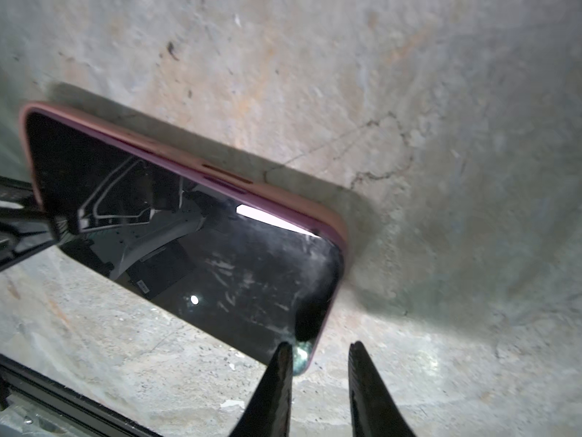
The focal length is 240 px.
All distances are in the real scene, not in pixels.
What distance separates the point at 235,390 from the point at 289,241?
0.125 metres

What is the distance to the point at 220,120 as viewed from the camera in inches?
3.85

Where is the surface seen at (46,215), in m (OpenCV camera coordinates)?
(-0.115, -0.002, 0.132)

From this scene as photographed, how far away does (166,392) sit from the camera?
193mm

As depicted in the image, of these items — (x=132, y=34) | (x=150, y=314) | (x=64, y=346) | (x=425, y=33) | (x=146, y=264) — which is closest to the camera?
(x=425, y=33)

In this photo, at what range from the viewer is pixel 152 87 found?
0.103 meters

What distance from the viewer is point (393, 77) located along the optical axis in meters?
0.071

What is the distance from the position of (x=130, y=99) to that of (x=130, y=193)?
0.119 feet

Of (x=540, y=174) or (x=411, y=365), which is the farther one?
(x=411, y=365)

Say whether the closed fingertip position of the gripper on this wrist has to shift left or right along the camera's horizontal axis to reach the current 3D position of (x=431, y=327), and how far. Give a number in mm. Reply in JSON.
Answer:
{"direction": "right", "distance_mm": 49}

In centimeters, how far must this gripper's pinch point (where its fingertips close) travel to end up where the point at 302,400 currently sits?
7.0

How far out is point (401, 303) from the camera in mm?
98

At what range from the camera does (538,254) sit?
7.3 centimetres

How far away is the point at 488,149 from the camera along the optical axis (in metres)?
0.068

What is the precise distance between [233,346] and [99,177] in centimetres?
9.2

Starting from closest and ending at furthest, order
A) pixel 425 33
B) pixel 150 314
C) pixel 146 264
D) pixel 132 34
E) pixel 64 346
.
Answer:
pixel 425 33 → pixel 132 34 → pixel 146 264 → pixel 150 314 → pixel 64 346

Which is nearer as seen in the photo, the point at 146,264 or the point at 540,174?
the point at 540,174

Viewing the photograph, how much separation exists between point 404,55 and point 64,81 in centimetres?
13.9

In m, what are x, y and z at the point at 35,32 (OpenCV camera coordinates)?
(-0.104, -0.072, 0.114)

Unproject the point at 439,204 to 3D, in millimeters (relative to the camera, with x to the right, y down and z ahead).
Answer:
(52, -5, 79)

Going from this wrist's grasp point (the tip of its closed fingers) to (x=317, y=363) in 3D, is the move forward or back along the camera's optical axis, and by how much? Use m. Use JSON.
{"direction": "forward", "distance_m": 0.033}

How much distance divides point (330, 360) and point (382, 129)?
0.348 ft

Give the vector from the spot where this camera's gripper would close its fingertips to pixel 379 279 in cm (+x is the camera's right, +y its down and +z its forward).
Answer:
(2.7, -2.6, 0.3)

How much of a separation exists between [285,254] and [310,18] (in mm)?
73

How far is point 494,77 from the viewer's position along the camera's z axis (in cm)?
6.2

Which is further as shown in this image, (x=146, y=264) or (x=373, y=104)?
(x=146, y=264)

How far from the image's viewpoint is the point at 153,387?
19.7 centimetres
